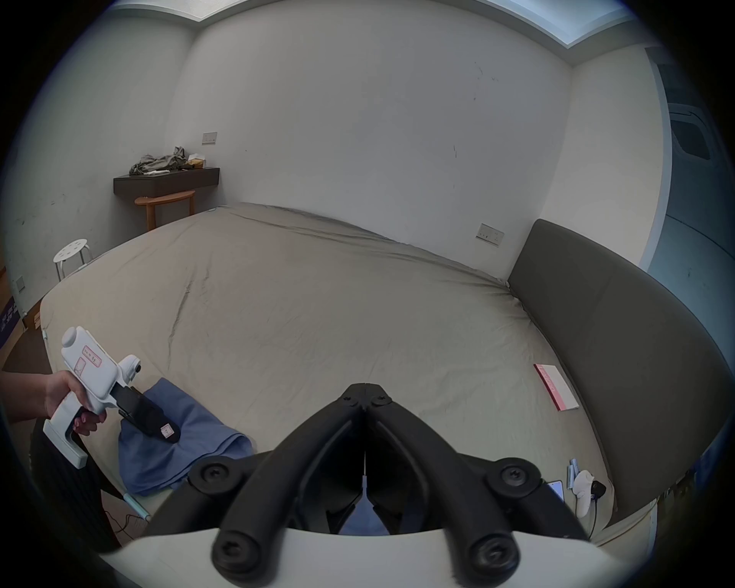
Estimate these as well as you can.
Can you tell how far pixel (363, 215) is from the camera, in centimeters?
130.4 centimeters.
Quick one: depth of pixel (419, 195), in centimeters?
119.0 centimeters.
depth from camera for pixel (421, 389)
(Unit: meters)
0.443 meters.
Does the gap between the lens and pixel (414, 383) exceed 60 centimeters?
No.
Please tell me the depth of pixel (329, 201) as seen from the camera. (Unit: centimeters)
129.3 centimeters.
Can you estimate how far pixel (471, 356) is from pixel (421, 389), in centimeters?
23.7 centimeters.
